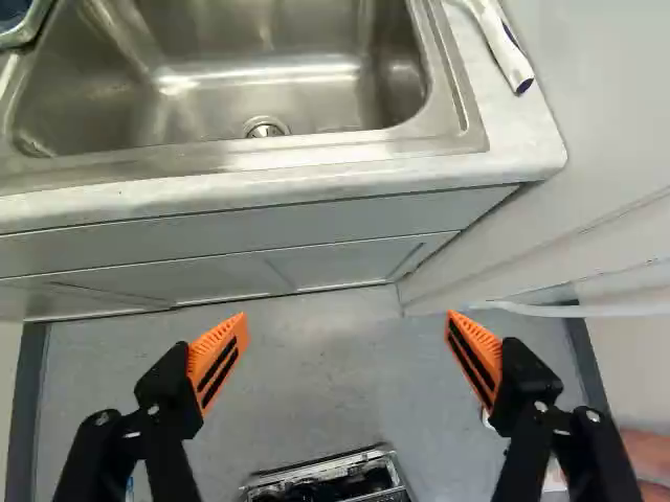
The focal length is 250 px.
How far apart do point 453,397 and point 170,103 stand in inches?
52.54

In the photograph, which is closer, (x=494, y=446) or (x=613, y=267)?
(x=613, y=267)

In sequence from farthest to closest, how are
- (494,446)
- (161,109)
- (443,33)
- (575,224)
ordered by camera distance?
(494,446) → (161,109) → (443,33) → (575,224)

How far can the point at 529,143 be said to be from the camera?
29.1cm

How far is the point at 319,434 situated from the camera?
98.7 centimetres

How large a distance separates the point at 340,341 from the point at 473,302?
0.66 metres

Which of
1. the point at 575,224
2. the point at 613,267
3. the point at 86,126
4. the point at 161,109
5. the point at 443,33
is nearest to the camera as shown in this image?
the point at 613,267

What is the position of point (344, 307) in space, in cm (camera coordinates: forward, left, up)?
(111.5, -0.1, -21.2)

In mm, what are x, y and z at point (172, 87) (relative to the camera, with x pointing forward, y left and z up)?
(530, 373, 375)

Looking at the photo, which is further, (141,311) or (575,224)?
(141,311)

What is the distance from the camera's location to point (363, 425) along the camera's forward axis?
39.46 inches

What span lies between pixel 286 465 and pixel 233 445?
0.719 feet

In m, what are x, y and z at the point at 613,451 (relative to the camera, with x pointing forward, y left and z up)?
(0.085, -0.097, -0.069)

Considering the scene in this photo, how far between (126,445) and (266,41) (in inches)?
27.41

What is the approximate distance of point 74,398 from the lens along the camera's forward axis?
3.163 feet

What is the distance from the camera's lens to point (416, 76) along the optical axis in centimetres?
36.0

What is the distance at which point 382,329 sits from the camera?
43.20 inches

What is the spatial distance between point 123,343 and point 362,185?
1.27m

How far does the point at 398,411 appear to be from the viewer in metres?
1.02

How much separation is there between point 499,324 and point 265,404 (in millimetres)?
1068

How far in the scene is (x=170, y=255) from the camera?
0.42 meters

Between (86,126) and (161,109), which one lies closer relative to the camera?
(86,126)

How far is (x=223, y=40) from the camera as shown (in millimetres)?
514
